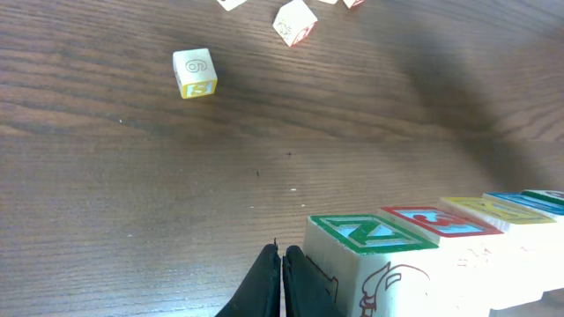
[request] how wide the block at (192, 65) is? Tell me briefly.
[reply] About 3.2 centimetres, judging by the image.
[request] Where along the depth axis is the block at (192, 65), counting from the camera? Tell me briefly.
[reply] 24.1 centimetres, roughly.
